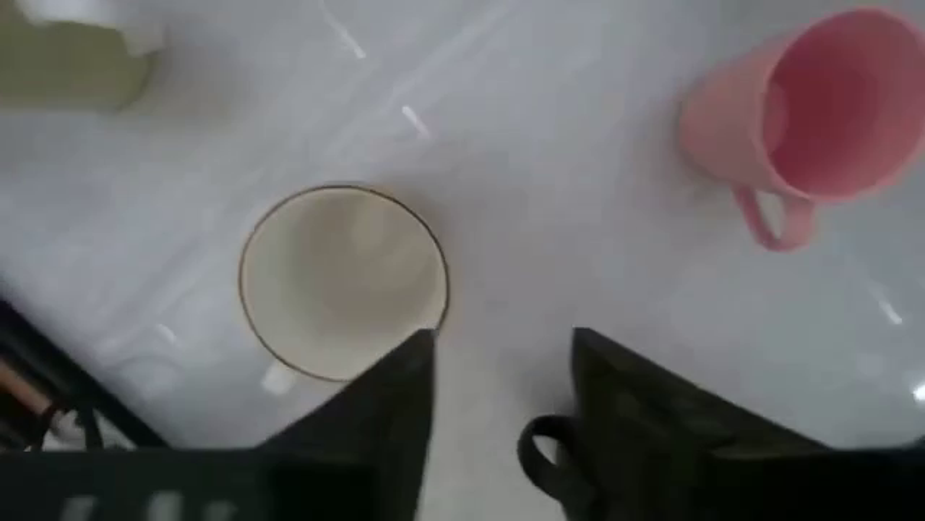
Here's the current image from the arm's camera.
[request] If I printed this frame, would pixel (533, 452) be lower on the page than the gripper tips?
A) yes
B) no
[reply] A) yes
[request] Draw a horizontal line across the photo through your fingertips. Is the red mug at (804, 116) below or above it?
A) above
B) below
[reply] A) above
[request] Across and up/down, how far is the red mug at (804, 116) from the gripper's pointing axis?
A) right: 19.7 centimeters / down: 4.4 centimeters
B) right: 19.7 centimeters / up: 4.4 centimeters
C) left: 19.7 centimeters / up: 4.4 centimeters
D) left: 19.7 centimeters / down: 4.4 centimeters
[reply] B) right: 19.7 centimeters / up: 4.4 centimeters
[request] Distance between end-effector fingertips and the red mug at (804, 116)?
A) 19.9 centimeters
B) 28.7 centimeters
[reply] B) 28.7 centimeters
